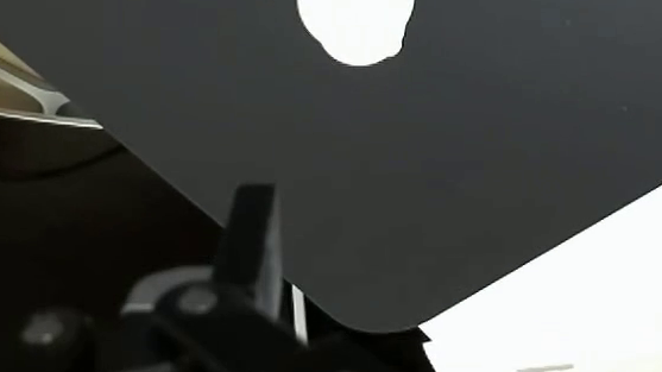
<question>Depth estimate for the surface at (590, 128), please.</question>
<answer>approx. 562 mm</answer>
<question>how far is it the surface at (221, 302) to the surface at (88, 142)</question>
<answer>approx. 1506 mm</answer>
<question>Nearer to camera: the surface at (69, 237), or the surface at (273, 126)?</question>
<answer>the surface at (273, 126)</answer>
<question>Distance of the surface at (566, 329) from the lens?</question>
<answer>approx. 686 mm</answer>
